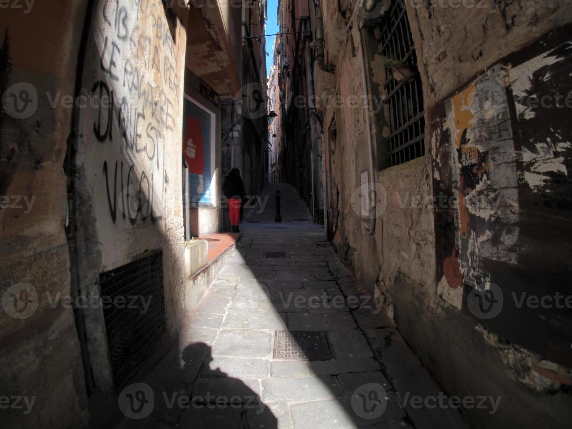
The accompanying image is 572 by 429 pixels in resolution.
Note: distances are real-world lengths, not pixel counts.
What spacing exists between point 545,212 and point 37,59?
233 centimetres

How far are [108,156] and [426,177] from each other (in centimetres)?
218

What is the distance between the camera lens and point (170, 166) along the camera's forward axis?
9.71 feet

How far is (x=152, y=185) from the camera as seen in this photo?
8.44 feet

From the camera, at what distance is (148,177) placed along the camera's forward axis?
8.16ft

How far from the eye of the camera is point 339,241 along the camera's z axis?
5.75m

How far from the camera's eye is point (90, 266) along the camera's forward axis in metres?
1.67

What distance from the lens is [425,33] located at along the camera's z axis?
2.29 metres

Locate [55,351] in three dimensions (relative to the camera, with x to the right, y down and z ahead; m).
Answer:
(-1.08, 0.64, 1.46)

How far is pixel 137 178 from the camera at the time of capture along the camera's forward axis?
2285 mm

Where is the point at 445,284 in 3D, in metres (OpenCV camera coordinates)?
(1.07, 0.47, 2.12)

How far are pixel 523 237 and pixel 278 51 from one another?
125ft

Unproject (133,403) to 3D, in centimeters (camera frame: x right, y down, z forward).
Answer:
(-96, 119, 196)

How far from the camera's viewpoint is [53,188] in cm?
146

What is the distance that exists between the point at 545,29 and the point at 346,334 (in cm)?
265

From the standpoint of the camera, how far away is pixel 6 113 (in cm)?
125

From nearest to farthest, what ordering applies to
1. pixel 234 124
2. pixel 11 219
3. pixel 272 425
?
pixel 11 219 < pixel 272 425 < pixel 234 124

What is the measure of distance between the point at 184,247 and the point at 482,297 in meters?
2.71

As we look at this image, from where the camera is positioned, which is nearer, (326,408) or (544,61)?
(544,61)

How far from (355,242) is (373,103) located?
6.42ft

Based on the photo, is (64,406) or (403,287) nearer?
(64,406)

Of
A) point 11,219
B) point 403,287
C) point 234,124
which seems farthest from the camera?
point 234,124

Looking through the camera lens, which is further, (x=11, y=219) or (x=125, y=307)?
(x=125, y=307)
